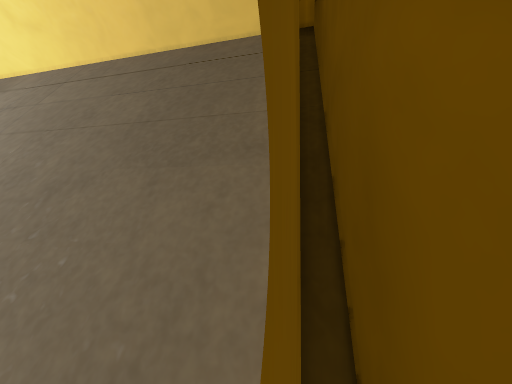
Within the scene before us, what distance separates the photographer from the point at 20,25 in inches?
100.24

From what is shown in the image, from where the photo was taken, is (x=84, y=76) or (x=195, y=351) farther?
(x=84, y=76)

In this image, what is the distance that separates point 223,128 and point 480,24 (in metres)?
1.310

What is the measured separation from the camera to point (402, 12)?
30.3cm

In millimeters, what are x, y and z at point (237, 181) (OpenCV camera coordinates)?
(-97, -55, 1082)

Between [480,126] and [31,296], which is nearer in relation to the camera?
[480,126]

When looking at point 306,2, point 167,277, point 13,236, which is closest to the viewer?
point 167,277

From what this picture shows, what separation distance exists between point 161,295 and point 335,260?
67.6cm

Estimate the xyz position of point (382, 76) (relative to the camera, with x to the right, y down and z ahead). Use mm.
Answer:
(231, -211, 378)

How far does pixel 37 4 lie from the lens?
2349 millimetres

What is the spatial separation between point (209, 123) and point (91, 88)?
179.8 centimetres

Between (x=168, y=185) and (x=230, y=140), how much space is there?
18.01 inches

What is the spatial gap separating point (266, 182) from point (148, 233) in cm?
61.8

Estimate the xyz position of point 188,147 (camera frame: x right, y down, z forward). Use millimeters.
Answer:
(-433, -285, 1329)

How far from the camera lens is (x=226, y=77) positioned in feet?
6.023

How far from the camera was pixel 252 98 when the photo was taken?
60.93 inches

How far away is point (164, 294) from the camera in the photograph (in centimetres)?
80.2

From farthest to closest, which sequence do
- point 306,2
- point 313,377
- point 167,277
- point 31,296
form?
1. point 306,2
2. point 31,296
3. point 167,277
4. point 313,377

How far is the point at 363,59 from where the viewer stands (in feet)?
1.607

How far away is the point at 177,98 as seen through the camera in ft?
5.779

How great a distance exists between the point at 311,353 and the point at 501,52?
751 mm

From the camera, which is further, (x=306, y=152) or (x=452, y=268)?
(x=306, y=152)

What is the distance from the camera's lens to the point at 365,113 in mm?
477
